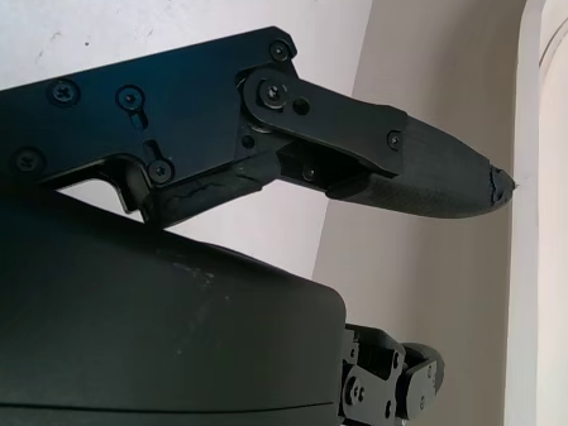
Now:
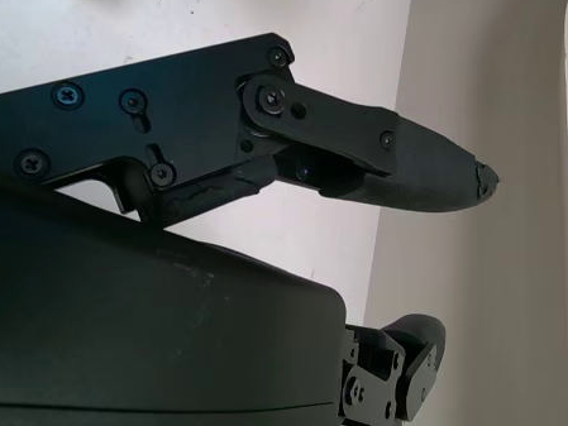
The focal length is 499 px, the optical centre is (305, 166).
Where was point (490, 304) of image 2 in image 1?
[429, 297]
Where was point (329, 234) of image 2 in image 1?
[273, 221]
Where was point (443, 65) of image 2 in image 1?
[403, 63]
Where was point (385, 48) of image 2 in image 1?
[344, 43]
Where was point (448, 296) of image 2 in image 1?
[390, 288]
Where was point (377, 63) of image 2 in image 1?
[335, 57]
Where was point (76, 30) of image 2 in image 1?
[0, 3]
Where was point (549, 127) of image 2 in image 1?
[499, 129]
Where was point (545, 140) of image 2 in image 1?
[494, 142]
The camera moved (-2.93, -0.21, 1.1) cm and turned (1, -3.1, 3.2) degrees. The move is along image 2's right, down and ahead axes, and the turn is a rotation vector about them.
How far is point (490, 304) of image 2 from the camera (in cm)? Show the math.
In image 1: (429, 297)
Lens distortion: small
Corrected for the turn = (429, 297) rotated by (-1, 3.1, -3.2) degrees = (466, 300)
Disparity in x = 466 − 490 = -24 px
Pixels from centre = 466 − 305 = 161 px
Depth = (focal length × move right − pixels from centre × move ahead) / disparity = (499 × (-2.93) − 161 × 1.1) / (-24) = (-1462.07 − 177.1) / (-24) = -1639.17 / (-24) = 68.3 cm
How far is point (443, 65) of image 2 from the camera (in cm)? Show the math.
In image 1: (403, 63)
Lens distortion: small
Corrected for the turn = (403, 63) rotated by (-1, 3.1, -3.2) degrees = (425, 65)
Disparity in x = 425 − 443 = -18 px
Pixels from centre = 425 − 305 = 120 px
Depth = (focal length × move right − pixels from centre × move ahead) / disparity = (499 × (-2.93) − 120 × 1.1) / (-18) = (-1462.07 − 132) / (-18) = -1594.07 / (-18) = 88.6 cm
